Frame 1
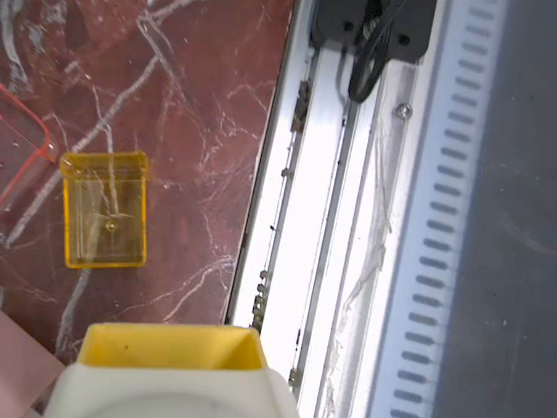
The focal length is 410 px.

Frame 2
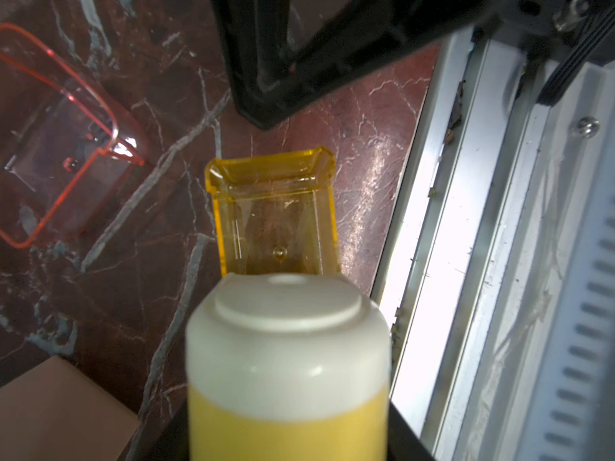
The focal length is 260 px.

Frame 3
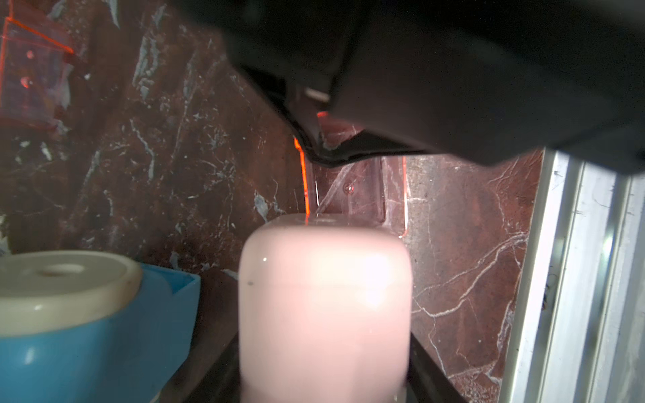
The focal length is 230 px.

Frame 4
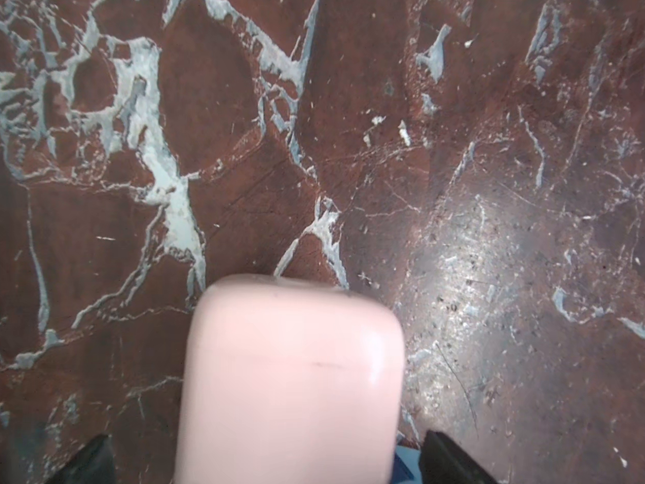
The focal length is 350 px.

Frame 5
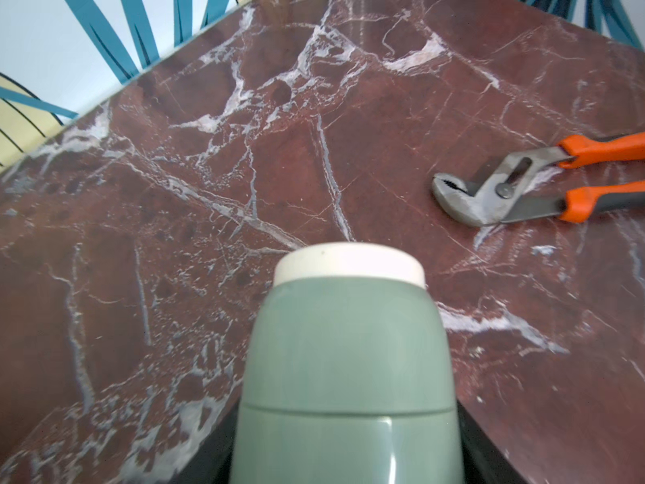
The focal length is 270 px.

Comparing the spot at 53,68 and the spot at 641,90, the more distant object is the spot at 53,68.
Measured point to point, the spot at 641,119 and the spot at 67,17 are 0.483 m apart.
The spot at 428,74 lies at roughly 0.236 m from the camera.
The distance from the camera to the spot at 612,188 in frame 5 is 0.158 m.
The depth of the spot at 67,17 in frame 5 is 0.249 m.
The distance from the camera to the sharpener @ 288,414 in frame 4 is 0.077 m.
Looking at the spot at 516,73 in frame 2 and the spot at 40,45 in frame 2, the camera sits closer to the spot at 40,45 in frame 2.
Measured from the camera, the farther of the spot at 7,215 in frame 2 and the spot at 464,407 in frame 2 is the spot at 464,407 in frame 2.
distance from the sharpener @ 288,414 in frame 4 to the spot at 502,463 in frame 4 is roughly 0.144 m
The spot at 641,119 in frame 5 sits 0.194 m from the camera.
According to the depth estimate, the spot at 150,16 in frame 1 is 0.261 m from the camera.
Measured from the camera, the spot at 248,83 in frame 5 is 0.254 m away.
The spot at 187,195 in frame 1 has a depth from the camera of 0.254 m.
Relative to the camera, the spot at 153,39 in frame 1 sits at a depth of 0.260 m.
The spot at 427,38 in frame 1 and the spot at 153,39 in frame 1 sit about 0.170 m from each other.
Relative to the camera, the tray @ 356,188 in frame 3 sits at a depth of 0.142 m.
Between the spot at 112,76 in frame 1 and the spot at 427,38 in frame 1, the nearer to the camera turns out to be the spot at 112,76 in frame 1.
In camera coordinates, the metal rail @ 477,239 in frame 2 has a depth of 0.142 m.
